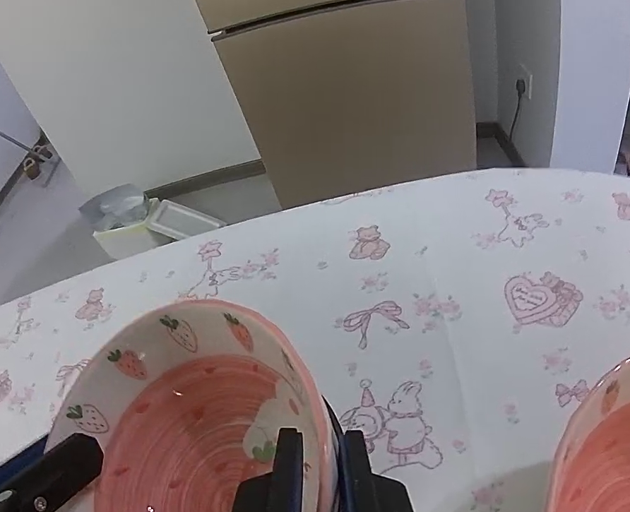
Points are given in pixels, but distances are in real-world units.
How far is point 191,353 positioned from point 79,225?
1.912m

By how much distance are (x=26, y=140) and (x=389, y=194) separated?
323.2 cm

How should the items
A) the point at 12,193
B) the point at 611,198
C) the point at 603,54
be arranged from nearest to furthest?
1. the point at 611,198
2. the point at 603,54
3. the point at 12,193

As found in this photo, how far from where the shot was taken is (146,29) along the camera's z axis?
1.199m

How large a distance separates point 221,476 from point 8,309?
30.3 cm

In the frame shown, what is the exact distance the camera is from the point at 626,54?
31.45 inches

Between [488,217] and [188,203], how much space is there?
4.929 ft

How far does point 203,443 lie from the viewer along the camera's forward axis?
15.6 cm

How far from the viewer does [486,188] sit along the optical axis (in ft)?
0.912

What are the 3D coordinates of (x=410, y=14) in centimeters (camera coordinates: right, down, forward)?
(18.5, -48.8, 75.2)

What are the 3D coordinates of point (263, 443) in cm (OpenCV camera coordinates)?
(-1.9, 6.8, 14.8)

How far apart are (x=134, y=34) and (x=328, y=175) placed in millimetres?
837

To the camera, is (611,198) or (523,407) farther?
(611,198)

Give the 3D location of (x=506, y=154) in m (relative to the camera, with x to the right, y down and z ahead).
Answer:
(0.674, -0.385, 1.420)

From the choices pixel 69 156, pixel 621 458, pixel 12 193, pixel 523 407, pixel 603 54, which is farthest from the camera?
pixel 12 193

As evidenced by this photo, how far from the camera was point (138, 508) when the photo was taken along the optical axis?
0.137 m

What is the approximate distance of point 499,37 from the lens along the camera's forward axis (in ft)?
3.947

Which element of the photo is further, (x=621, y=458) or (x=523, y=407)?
(x=523, y=407)

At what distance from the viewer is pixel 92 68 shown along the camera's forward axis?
1271 mm

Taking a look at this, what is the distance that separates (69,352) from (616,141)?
1.334 meters

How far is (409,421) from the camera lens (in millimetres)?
183

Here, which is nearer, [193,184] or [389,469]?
[389,469]

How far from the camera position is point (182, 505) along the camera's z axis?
0.143 meters
